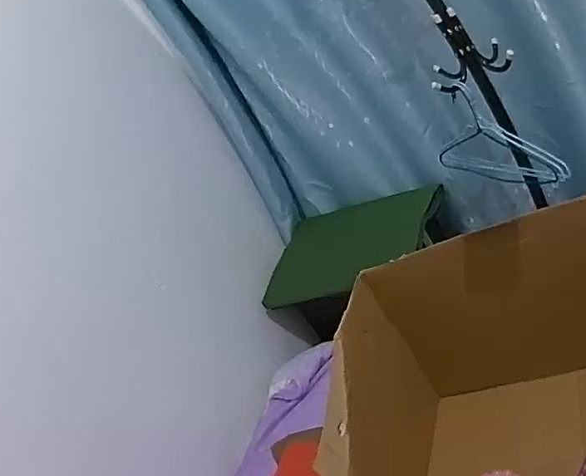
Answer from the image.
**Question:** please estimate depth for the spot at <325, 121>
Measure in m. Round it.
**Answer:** approx. 1.43 m

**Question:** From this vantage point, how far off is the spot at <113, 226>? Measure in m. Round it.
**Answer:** approx. 1.15 m

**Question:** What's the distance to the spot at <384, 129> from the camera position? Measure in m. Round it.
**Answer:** approx. 1.40 m

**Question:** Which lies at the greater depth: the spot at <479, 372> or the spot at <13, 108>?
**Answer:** the spot at <13, 108>

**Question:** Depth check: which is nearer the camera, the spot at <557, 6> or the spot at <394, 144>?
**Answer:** the spot at <557, 6>

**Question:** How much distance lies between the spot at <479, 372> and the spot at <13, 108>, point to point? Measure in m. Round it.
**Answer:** approx. 1.09 m

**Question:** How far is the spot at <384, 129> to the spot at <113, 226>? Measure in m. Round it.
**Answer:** approx. 0.76 m

